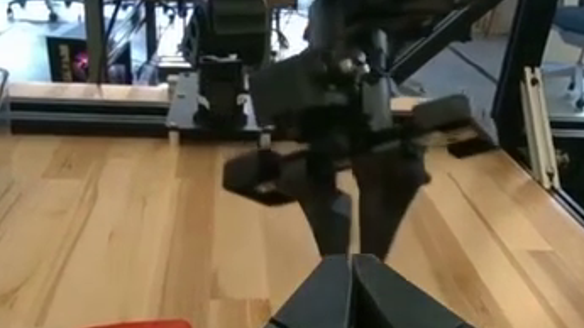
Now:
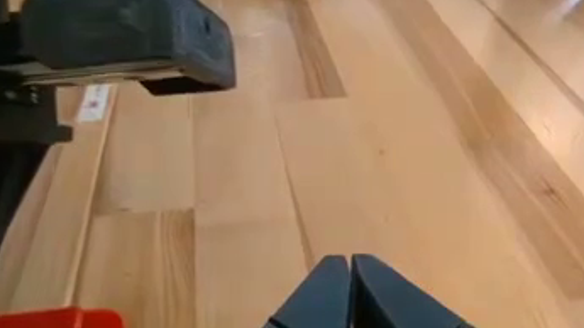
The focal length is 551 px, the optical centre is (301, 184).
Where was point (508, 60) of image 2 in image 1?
[468, 224]
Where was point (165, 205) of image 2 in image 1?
[251, 297]
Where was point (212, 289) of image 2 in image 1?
out of view
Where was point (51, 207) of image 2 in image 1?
[184, 292]
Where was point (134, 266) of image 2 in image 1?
out of view
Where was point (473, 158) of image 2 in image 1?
[437, 285]
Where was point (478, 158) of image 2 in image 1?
[441, 285]
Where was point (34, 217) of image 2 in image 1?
[175, 297]
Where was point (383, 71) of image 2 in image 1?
hidden
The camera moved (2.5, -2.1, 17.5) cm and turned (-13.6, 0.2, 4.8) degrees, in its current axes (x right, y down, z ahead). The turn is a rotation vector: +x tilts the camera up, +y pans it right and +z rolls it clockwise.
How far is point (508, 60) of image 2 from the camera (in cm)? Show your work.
Same point in image 1: (468, 224)
Lens distortion: small
Corrected for the turn = (468, 224) rotated by (13.6, -0.2, -4.8) degrees = (465, 78)
Disparity in x = 465 − 508 = -43 px
Pixels from centre = 465 − 301 = 164 px
Depth = (focal length × move right − pixels from centre × move ahead) ÷ disparity = (551 × 2.5 − 164 × 17.5) ÷ (-43) = (1377.5 − 2870) ÷ (-43) = -1492.5 ÷ (-43) = 34.7 cm
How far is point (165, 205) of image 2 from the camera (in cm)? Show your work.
Same point in image 1: (251, 297)
Lens distortion: small
Corrected for the turn = (251, 297) rotated by (13.6, -0.2, -4.8) degrees = (254, 169)
Disparity in x = 254 − 165 = 89 px
Pixels from centre = 254 − 301 = -47 px
Depth = (focal length × move right − pixels from centre × move ahead) ÷ disparity = (551 × 2.5 − (-47) × 17.5) ÷ 89 = (1377.5 − (-822.5)) ÷ 89 = 2200 ÷ 89 = 24.7 cm
